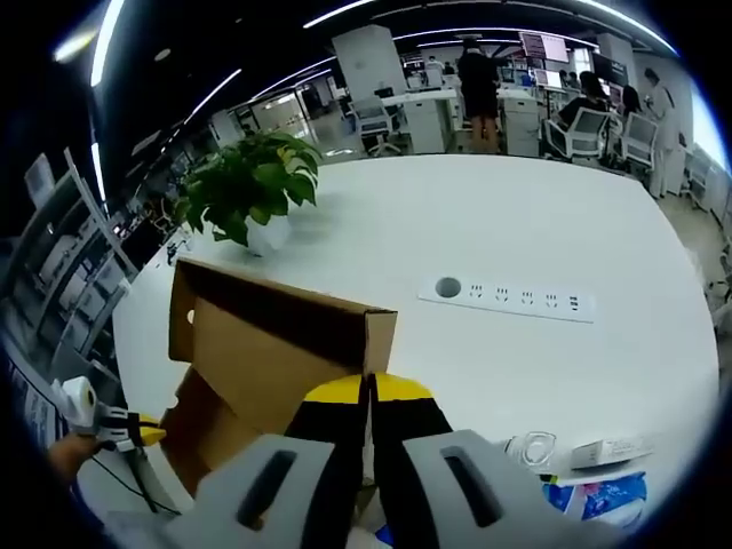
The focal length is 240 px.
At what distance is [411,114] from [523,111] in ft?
4.30

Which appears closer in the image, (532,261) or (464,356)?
(464,356)

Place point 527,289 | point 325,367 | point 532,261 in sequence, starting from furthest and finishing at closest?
point 532,261 → point 527,289 → point 325,367

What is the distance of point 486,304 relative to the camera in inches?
12.58

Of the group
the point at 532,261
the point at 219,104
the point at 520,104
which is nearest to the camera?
the point at 532,261

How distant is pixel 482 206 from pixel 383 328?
1.561ft

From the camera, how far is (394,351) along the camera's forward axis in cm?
31.3

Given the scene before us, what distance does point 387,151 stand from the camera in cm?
305.4

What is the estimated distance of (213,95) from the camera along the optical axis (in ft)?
12.29

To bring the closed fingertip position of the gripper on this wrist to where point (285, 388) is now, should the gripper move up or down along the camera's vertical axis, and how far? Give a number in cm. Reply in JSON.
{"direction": "down", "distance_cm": 4.2}

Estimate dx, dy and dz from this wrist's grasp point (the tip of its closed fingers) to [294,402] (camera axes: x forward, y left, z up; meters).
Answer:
(0.039, 0.069, -0.050)

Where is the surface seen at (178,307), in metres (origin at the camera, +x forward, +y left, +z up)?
(0.254, 0.257, -0.051)

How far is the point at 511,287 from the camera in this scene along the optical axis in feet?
1.06

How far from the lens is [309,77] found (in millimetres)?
4191

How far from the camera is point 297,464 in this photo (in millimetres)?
47

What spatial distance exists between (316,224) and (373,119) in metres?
2.69

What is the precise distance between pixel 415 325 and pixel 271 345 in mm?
210

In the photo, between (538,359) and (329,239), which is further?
(329,239)

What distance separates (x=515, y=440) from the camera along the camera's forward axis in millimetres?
126

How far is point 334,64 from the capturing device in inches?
153.24

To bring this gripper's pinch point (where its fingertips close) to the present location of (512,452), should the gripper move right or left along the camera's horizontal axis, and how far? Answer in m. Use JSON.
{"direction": "right", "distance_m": 0.099}

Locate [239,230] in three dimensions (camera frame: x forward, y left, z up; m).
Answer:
(0.421, 0.249, 0.078)

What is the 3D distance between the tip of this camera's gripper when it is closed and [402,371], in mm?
183

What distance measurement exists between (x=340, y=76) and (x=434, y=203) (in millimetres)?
5537

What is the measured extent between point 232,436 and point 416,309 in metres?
0.35

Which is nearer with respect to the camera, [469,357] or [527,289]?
[469,357]

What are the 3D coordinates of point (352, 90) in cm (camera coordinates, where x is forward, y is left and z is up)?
(421.9, 30.5, 393.5)
